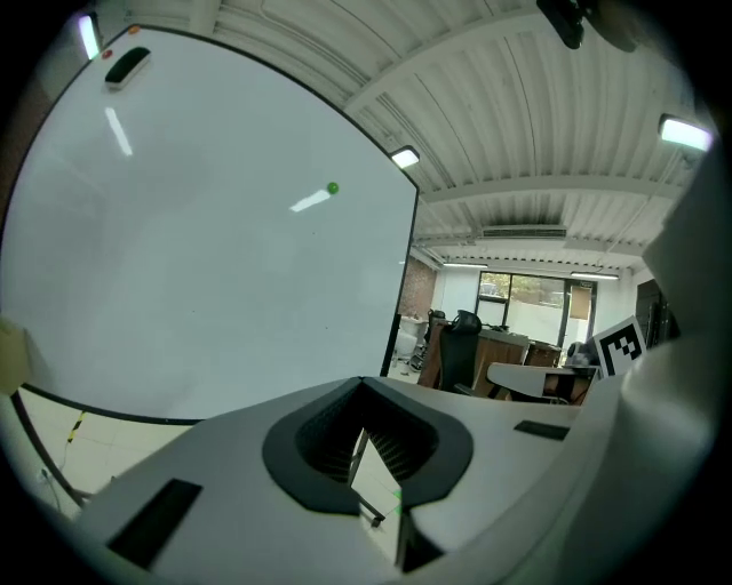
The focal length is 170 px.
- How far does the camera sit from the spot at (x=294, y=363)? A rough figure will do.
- about 41 cm
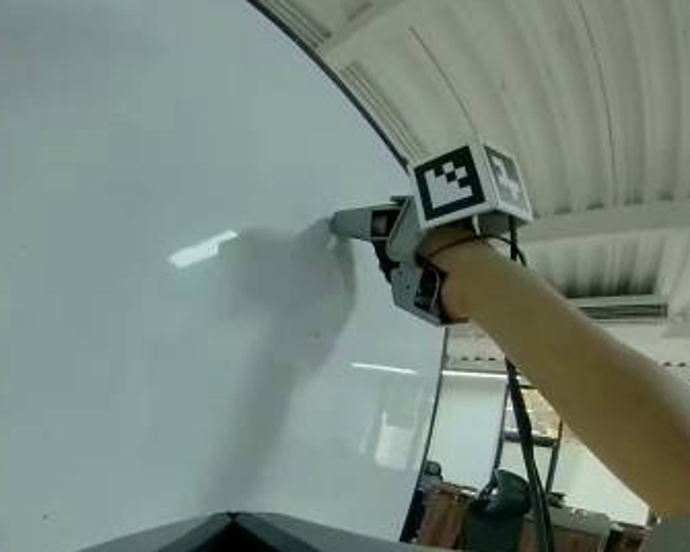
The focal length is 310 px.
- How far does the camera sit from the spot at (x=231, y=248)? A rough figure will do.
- about 27 cm
